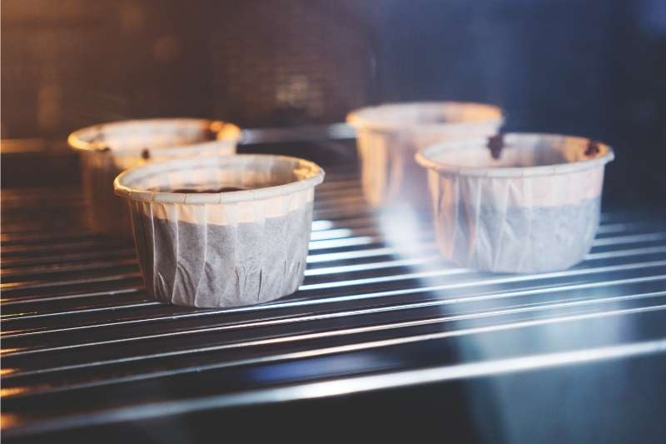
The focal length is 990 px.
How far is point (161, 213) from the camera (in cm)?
32.0
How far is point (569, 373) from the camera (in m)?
0.293
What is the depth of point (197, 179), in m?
0.373
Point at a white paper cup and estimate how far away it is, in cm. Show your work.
Location: (222, 226)
Opposite edges: (134, 233), (310, 222)
Size in pixels = √((310 - 134)² + (233 - 222)²) = 176 px
Actual size ≈ 5.9 cm
Depth = focal length × actual size / size in pixels = 990 × 5.9 / 176 = 33.2 cm
